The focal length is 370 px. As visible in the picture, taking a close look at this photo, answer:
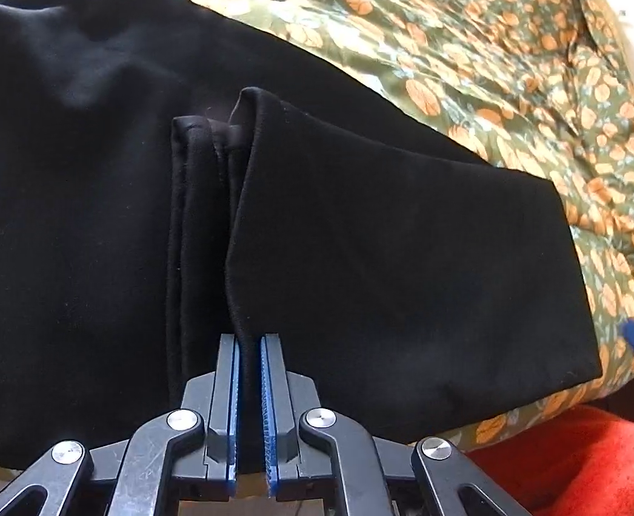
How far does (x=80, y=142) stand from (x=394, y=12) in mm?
412

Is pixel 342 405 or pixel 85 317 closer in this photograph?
pixel 85 317

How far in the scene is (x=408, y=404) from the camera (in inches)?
5.77

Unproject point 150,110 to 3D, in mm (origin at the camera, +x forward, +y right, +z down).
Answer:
(129, -64, -59)

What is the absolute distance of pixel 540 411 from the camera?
231mm

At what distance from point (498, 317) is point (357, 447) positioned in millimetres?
161

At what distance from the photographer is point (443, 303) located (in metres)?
0.181

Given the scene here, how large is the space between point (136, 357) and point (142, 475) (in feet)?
0.173

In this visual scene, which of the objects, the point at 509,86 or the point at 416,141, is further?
the point at 509,86

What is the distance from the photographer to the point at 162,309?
0.112m

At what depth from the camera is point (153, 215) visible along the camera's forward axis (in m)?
0.118

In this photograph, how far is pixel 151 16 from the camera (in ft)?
0.474

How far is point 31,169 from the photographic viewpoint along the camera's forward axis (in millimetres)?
98

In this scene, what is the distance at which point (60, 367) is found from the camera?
88 mm

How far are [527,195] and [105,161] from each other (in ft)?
0.952

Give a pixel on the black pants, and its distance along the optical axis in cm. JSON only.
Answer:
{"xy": [7, 186], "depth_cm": 9.1}

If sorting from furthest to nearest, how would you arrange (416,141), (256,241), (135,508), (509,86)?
(509,86)
(416,141)
(256,241)
(135,508)

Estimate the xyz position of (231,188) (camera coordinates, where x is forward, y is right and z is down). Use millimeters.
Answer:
(130, -31, -25)

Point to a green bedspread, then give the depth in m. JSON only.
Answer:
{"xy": [371, 5], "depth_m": 0.347}
